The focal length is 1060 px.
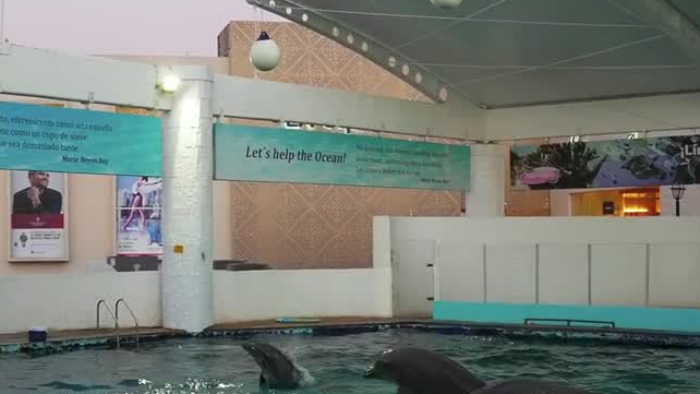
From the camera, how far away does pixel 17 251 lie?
24227 mm

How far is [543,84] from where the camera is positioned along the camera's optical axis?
68.2ft

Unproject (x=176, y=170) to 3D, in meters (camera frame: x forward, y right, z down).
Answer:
(17.49, -2.90, -0.44)

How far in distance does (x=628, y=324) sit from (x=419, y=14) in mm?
6399

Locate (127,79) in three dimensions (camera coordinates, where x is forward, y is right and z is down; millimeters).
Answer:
(16917, -3586, -1894)

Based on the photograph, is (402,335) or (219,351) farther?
(402,335)

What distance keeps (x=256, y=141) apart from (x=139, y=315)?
3.63 metres

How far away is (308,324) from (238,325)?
1.19 meters

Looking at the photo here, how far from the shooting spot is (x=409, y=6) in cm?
1752

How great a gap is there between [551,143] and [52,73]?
34.2ft

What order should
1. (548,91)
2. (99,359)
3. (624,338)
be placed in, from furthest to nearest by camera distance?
(548,91) → (624,338) → (99,359)

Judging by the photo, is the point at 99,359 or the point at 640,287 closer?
the point at 99,359

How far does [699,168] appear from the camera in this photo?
20.1 metres

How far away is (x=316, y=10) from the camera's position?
59.6 feet

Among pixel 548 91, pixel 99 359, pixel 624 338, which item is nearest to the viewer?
pixel 99 359

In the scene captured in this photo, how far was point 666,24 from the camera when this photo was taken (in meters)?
16.7

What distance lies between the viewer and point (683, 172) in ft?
66.5

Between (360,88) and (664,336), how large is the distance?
11865 millimetres

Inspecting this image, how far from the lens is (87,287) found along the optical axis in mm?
17043

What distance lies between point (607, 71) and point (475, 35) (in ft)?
9.31

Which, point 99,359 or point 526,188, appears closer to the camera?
point 99,359

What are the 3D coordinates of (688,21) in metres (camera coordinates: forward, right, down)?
(17.32, 5.28, -2.73)

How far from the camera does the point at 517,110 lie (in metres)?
22.1
